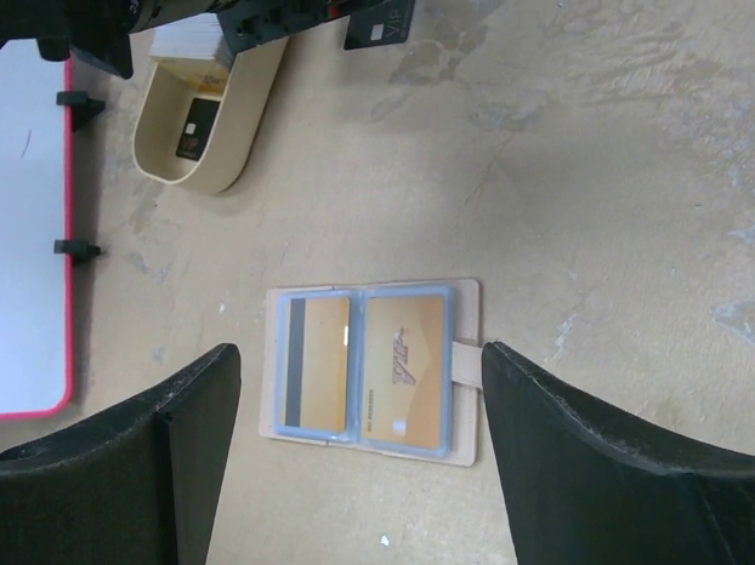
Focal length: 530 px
In this wrist-cam shot, is the black card at pixel column 203, row 109 on the left or the right side of the fingers? Answer: Left
Are my finger tips less than 100 mm off from the card holder at pixel column 364, row 336? Return a boolean. Answer: False
How much farther forward along the gripper's axis is the black card at pixel column 203, row 109 than the fingertips? Answer: 325 mm
